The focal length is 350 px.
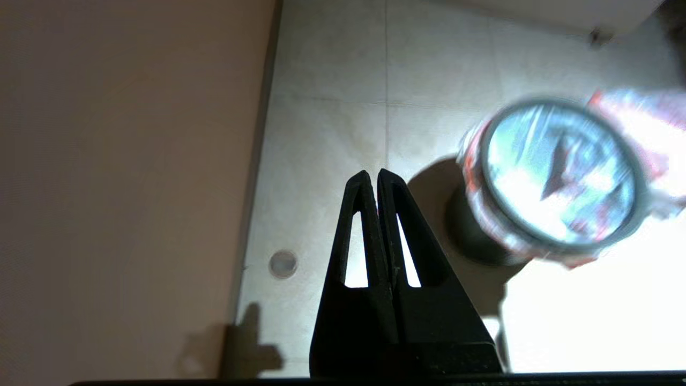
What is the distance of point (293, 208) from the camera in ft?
2.530

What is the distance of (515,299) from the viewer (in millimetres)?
727

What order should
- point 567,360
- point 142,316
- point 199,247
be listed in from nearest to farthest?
point 142,316
point 199,247
point 567,360

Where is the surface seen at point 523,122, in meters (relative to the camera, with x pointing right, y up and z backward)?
(0.304, 0.123, -0.573)

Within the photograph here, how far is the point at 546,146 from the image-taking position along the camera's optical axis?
1.974 feet

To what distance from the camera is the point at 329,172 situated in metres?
0.808

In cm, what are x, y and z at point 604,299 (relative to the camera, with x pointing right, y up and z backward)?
(57.6, -22.6, -74.4)

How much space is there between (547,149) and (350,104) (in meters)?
0.468

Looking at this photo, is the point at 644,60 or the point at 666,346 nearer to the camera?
the point at 666,346

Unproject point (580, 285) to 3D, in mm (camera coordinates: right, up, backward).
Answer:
(528, -196, -752)

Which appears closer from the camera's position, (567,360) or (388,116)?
(567,360)

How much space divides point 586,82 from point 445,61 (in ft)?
1.256

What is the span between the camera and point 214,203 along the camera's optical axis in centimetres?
55.0

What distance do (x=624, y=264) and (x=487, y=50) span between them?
0.645 metres

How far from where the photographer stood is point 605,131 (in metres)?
0.543

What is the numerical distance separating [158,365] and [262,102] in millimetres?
602

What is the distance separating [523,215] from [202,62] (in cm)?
49.3

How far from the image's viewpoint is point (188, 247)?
46.1 cm

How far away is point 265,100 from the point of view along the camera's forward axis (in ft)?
2.751

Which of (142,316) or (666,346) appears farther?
(666,346)

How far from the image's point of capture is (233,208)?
0.648m

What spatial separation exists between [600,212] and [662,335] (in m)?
0.445

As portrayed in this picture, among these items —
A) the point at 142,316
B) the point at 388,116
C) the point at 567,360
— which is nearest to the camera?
the point at 142,316
